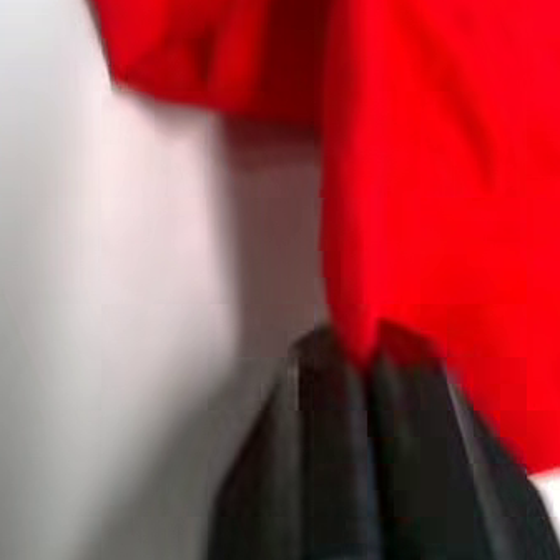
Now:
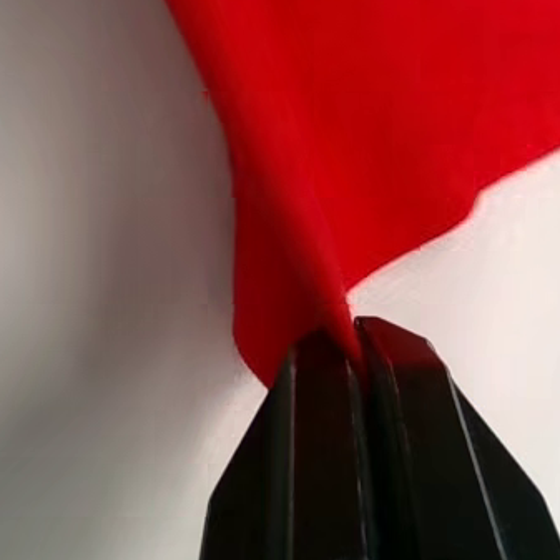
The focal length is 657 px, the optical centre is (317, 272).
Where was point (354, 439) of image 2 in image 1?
on the gripper
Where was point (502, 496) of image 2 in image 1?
on the gripper
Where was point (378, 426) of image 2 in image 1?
on the gripper
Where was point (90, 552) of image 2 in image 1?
out of view
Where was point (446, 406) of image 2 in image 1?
on the gripper
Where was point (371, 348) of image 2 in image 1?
on the gripper
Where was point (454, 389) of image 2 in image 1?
on the gripper
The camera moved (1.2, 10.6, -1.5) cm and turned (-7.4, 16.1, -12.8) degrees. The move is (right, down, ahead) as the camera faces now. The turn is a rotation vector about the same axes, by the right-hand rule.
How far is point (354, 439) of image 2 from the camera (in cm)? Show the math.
Match in image 1: it moves with the camera, so can't triangulate
Depth by eye ≈ 6.7 cm
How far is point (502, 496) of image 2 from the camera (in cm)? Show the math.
Match in image 1: it moves with the camera, so can't triangulate
Depth by eye ≈ 6.3 cm
